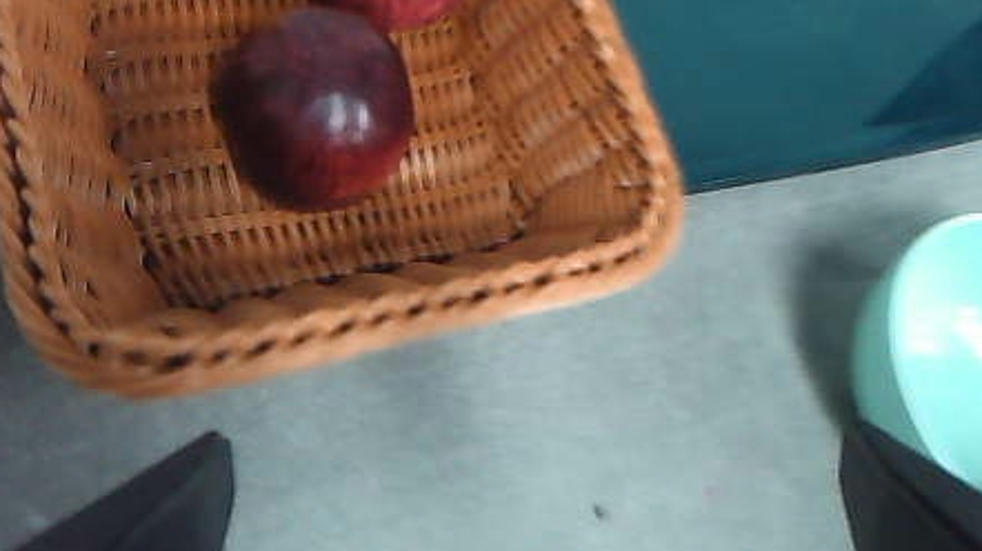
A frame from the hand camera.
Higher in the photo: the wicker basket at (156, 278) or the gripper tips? The wicker basket at (156, 278) is higher in the photo.
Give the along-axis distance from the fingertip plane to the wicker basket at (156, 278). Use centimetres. Close to 18.2 cm.
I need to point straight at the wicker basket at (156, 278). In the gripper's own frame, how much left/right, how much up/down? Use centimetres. Move 12.0 cm to the left and 5.8 cm down.
